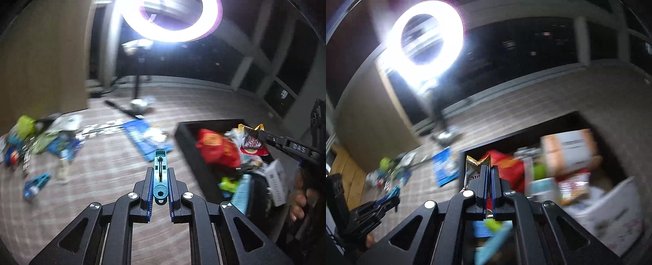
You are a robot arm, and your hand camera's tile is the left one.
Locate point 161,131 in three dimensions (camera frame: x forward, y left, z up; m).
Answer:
(0.311, 0.001, 0.018)

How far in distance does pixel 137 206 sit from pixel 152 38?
0.38 m

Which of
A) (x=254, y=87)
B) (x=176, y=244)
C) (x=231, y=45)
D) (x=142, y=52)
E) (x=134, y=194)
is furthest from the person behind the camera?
(x=254, y=87)

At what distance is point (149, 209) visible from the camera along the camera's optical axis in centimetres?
7.1

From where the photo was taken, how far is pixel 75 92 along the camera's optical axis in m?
0.27

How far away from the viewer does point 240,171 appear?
22.8 centimetres

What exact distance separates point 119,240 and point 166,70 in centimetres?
61.3

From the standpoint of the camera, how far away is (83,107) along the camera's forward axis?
31.0cm

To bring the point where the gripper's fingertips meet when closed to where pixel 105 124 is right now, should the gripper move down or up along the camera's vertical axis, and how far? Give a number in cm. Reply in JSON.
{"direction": "up", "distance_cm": 7.1}

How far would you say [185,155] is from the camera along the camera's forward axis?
29.1 centimetres

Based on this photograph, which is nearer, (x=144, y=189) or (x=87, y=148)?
(x=144, y=189)

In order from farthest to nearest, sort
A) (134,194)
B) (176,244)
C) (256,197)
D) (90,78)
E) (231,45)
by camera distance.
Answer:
(231,45) → (90,78) → (256,197) → (176,244) → (134,194)

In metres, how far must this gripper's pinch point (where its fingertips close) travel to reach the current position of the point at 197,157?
0.14

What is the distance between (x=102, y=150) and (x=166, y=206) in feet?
0.56

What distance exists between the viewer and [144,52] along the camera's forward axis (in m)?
0.31

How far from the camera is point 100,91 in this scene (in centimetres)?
36.4

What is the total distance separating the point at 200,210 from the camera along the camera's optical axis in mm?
63

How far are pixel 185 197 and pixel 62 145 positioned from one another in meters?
0.27

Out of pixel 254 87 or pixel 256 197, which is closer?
pixel 256 197

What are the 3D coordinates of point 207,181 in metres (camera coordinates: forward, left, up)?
(0.229, -0.091, -0.085)

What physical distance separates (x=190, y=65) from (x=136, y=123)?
466 mm

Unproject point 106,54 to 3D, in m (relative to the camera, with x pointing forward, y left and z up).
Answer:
(0.315, 0.180, 0.273)

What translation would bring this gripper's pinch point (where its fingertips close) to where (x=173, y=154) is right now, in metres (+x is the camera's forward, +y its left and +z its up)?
(0.159, -0.027, -0.001)

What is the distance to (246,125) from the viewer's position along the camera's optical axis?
0.41 m

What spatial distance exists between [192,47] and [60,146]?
0.65m

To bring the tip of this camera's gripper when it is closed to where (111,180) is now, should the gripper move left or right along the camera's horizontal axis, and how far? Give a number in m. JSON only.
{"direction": "left", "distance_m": 0.093}

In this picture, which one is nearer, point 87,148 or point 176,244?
point 176,244
